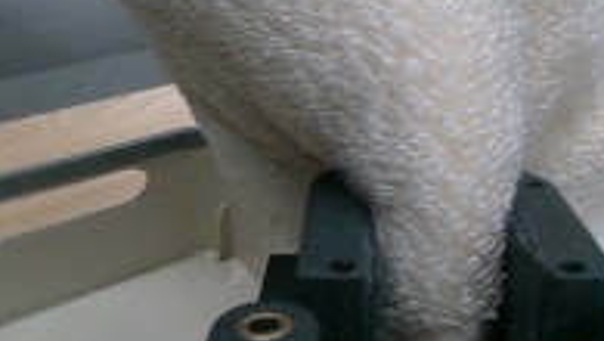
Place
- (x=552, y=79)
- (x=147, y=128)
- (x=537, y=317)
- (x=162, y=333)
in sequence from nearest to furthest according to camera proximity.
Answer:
(x=537, y=317) < (x=552, y=79) < (x=162, y=333) < (x=147, y=128)

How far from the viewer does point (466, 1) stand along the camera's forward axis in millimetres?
89

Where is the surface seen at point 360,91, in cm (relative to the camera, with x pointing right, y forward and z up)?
(0.8, 8.7, 1.0)

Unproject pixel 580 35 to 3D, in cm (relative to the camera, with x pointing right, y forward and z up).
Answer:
(4.5, 10.6, 2.2)

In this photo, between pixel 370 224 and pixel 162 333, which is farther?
pixel 162 333

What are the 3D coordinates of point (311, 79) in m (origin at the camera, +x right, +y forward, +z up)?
(0.001, 0.087, 0.012)

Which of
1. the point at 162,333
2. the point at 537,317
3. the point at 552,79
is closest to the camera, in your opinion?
the point at 537,317

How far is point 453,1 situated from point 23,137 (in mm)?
458

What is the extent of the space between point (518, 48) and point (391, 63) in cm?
2.2

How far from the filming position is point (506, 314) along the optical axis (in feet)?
0.282

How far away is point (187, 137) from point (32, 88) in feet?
4.402

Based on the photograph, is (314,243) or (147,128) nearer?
(314,243)

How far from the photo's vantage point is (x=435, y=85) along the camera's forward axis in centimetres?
8.7

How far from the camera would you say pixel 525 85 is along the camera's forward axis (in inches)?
3.86

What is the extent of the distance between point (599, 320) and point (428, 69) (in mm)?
37

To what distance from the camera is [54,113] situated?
20.42 inches

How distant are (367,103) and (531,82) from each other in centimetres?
3.0

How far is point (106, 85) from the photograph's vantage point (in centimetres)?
161.2

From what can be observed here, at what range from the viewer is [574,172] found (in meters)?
0.112

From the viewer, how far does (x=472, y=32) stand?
0.292 ft

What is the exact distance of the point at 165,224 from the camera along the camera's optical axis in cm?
38.4
